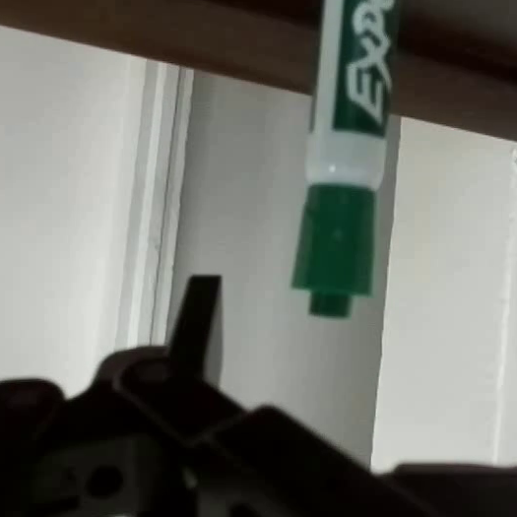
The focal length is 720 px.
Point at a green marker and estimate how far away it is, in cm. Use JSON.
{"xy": [358, 64], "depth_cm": 15.7}
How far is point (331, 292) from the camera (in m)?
0.154
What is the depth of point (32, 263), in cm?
123.0
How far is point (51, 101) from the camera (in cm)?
131.0
